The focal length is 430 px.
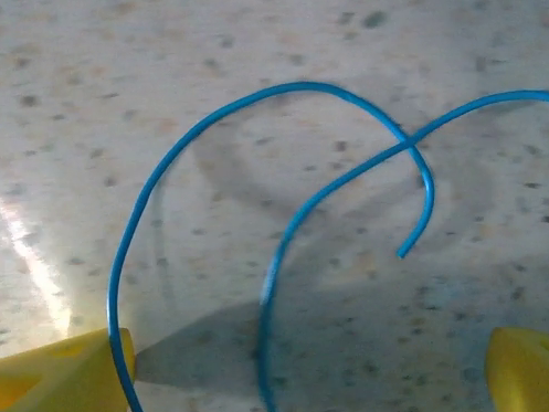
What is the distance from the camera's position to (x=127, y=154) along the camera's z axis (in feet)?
0.315

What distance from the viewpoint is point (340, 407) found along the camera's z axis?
0.326 feet

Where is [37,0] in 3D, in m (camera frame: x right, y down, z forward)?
(-0.051, -0.044, 0.094)

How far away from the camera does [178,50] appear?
95 mm

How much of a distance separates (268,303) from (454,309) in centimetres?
4.3

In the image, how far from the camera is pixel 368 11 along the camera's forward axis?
9.4 cm

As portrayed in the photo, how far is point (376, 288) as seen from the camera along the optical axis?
0.098 meters

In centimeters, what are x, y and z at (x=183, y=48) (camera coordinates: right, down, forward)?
(-2.0, -3.5, 9.5)

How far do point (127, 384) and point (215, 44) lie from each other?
75 millimetres

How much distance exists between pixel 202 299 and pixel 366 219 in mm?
41

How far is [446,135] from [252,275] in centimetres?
5.4

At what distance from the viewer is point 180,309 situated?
0.098 metres

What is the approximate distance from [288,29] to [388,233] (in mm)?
51

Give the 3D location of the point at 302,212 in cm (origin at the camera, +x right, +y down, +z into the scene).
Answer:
(0.6, 0.1, 9.7)

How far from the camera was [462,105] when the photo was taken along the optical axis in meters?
0.095

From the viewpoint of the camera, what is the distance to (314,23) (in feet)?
0.309

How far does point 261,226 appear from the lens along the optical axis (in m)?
0.097

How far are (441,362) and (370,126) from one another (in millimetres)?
57
